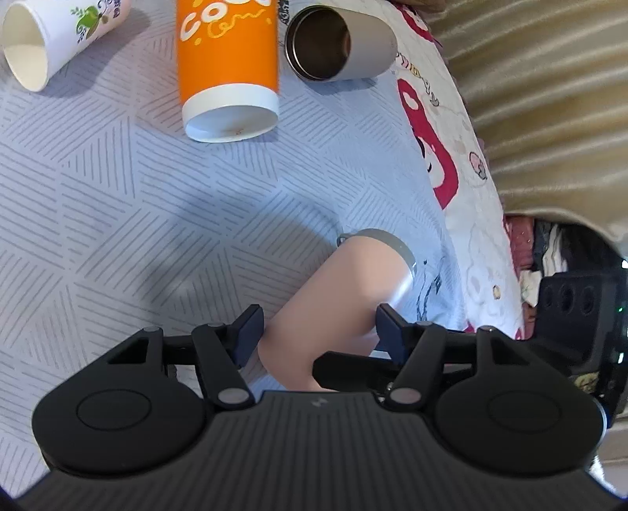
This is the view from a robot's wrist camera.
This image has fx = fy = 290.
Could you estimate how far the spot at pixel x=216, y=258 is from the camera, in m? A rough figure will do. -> Approximately 0.17 meters.
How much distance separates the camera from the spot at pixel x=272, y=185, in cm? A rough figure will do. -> I'd estimate 21 centimeters.
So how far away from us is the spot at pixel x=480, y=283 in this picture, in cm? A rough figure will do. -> 47 centimeters or so.
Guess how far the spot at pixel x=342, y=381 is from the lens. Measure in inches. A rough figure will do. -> About 5 inches.
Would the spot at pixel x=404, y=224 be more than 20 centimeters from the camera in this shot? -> yes
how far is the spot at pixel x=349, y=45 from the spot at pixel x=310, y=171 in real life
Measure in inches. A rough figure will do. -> Around 4 inches.
